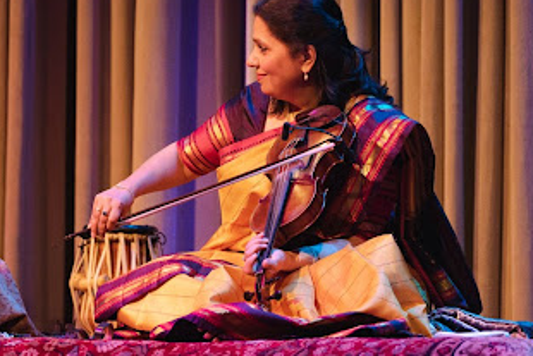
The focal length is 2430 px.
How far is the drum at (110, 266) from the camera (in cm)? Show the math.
Opposite edges: (87, 233), (87, 337)
Actual size ≈ 29.1 cm
Size in pixels = 337 − 233 = 104 px
Depth = focal length × actual size ÷ size in pixels = 2430 × 29.1 ÷ 104 = 679.9 cm
